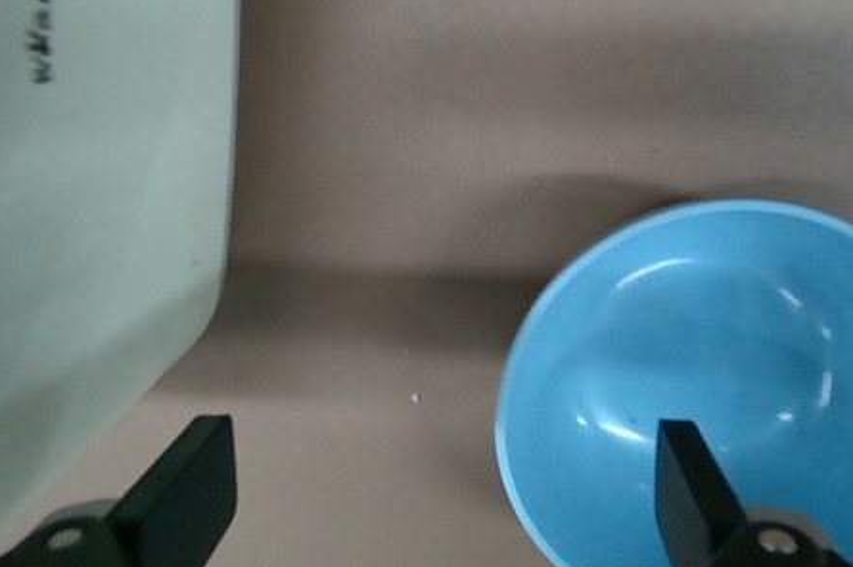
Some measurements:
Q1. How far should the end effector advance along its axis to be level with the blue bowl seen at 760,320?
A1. About 0.087 m.

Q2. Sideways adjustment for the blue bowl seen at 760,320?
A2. Right by 0.101 m.

